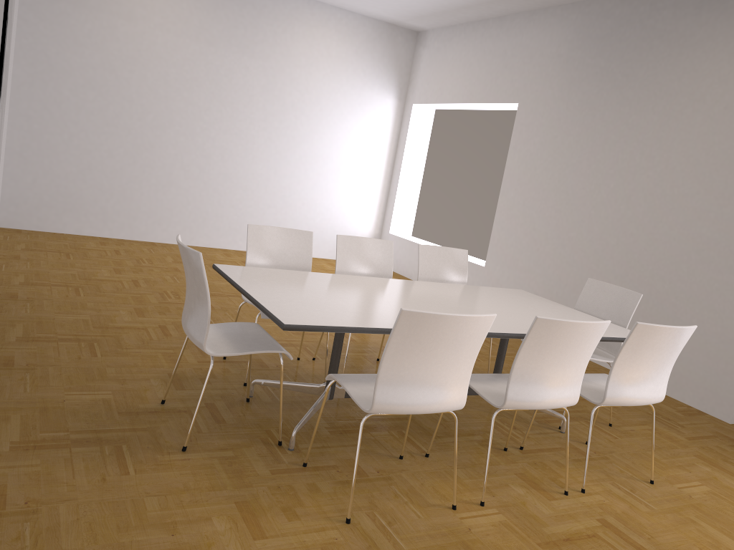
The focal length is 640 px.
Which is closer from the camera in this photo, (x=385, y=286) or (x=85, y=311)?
(x=385, y=286)

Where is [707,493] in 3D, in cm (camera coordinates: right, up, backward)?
(189, -129, -353)

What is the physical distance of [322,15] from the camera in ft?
28.3

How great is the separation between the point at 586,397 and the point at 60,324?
3459 millimetres

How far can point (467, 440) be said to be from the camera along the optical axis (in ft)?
12.0

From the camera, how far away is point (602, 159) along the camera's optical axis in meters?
6.17

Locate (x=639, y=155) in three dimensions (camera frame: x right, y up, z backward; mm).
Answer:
(2488, 967, -5798)

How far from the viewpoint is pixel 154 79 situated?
7.83m

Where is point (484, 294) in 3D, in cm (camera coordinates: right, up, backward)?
(80, -23, -435)

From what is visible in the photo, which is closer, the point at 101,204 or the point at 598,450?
the point at 598,450

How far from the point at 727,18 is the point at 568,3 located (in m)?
1.92

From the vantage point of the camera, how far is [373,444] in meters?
3.38

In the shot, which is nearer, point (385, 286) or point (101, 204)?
point (385, 286)

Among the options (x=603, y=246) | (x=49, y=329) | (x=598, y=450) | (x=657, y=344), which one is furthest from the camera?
(x=603, y=246)

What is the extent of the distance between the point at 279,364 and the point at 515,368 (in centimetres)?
198

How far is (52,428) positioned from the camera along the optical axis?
2.94 m

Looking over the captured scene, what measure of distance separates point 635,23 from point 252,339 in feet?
16.1

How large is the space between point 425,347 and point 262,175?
6556 mm

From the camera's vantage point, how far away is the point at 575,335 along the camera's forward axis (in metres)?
2.90

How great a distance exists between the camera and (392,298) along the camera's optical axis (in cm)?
366

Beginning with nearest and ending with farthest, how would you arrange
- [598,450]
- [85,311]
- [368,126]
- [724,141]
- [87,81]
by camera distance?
1. [598,450]
2. [85,311]
3. [724,141]
4. [87,81]
5. [368,126]

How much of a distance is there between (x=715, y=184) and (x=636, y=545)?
3.40 meters

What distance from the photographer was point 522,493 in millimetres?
3128
